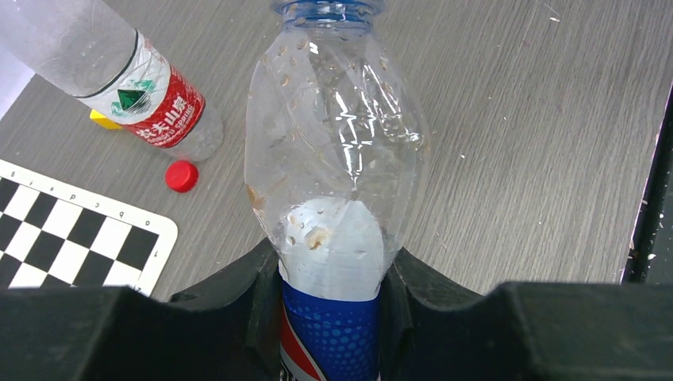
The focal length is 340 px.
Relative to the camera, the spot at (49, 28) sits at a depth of 20 cm.
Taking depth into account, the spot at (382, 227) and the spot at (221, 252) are 26 cm apart.
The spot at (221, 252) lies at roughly 31 cm from the camera.
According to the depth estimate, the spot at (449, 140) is 30 cm from the camera.
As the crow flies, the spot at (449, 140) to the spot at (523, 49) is 11 cm.
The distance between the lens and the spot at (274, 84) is 9 cm.
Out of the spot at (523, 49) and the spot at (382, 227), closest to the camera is the spot at (382, 227).
